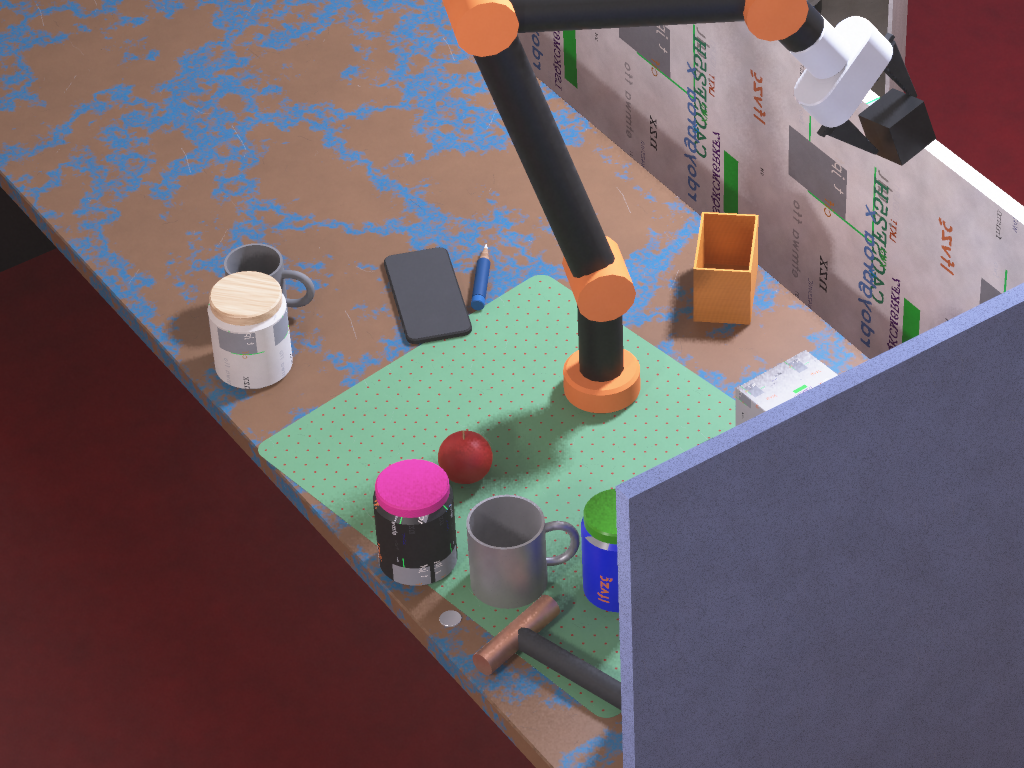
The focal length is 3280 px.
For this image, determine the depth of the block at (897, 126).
The block at (897, 126) sits about 3.54 m away.

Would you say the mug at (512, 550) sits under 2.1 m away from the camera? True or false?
False

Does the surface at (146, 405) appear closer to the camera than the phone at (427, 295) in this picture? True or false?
False

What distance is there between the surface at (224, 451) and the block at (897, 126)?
roughly 1.42 m

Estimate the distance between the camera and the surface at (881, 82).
Roughly 4.97 m.

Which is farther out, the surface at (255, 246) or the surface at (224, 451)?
It would be the surface at (224, 451).

